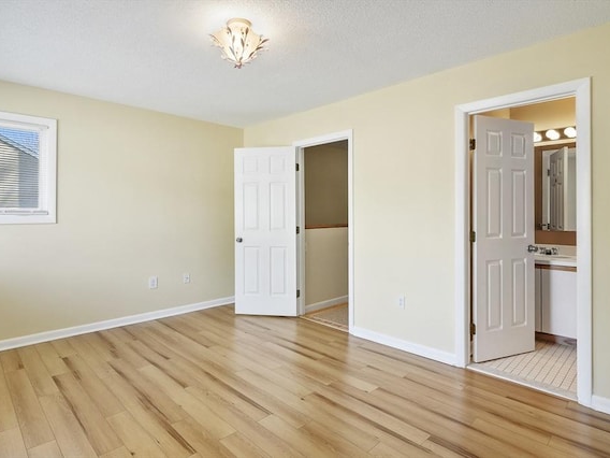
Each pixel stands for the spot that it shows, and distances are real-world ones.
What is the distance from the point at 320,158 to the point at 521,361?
3.82 meters

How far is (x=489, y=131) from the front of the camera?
9.68 feet

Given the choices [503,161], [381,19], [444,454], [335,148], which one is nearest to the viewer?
[444,454]

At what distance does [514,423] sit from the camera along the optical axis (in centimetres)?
209

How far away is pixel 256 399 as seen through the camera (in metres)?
2.32

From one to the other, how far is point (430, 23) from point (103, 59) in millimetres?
2375

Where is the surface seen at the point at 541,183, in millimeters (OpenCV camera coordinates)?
(2606, -504, 3947)

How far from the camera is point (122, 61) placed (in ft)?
8.92

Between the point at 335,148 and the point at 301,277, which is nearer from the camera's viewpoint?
the point at 301,277

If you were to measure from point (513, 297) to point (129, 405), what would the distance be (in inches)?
122

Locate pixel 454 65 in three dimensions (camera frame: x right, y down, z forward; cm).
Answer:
(118, -130, 282)

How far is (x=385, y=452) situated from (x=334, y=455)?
261 millimetres

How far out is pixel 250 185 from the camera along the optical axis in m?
4.37

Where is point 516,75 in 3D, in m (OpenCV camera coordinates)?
(1.52, -1.10, 2.58)

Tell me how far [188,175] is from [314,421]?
132 inches

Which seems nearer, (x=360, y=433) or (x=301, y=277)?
(x=360, y=433)

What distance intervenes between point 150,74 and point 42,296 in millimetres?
2348

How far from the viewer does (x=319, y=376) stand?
8.75 ft

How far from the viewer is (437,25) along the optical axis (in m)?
2.23

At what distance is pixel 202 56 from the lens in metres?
2.64

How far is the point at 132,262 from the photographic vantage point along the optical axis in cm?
397

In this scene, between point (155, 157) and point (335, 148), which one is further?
point (335, 148)

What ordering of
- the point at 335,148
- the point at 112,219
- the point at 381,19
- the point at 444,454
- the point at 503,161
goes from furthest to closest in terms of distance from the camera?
the point at 335,148, the point at 112,219, the point at 503,161, the point at 381,19, the point at 444,454
